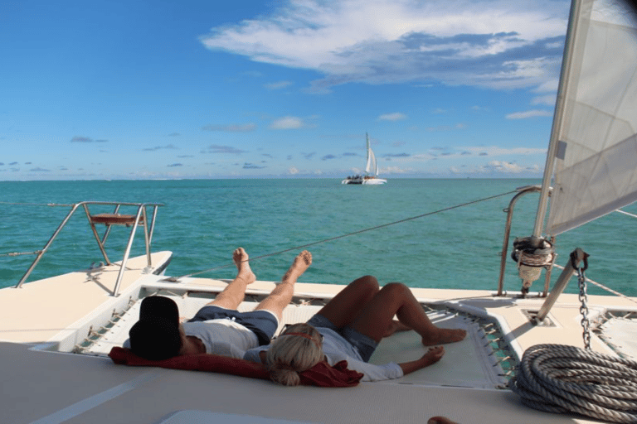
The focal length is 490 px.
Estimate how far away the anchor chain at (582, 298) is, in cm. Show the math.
Edges: (581, 251), (584, 348)
Actual size ≈ 38.8 cm
Size in the image = √((584 − 581)² + (348 − 251)²) = 97 px
Distance = focal length × actual size ÷ size in the image = 490 × 38.8 ÷ 97 = 196.0 cm
